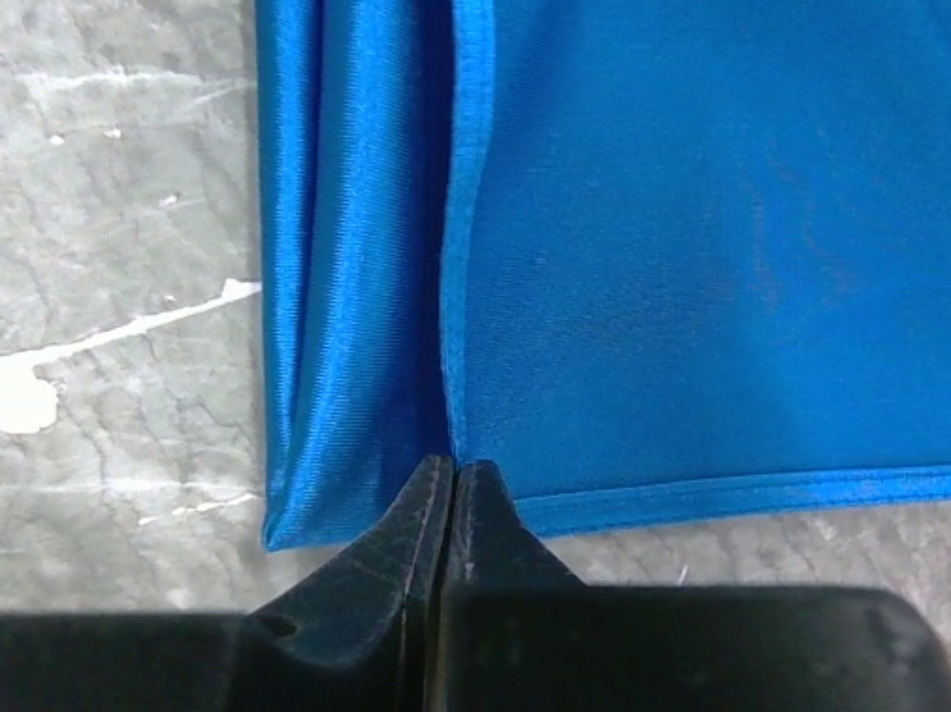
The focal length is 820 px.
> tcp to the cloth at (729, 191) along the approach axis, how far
The fingertips would draw even with the cloth at (729, 191) after a forward move of 61 millimeters.
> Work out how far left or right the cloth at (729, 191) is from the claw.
Measured sideways from the fingers, the position of the cloth at (729, 191) is 56 millimeters right.
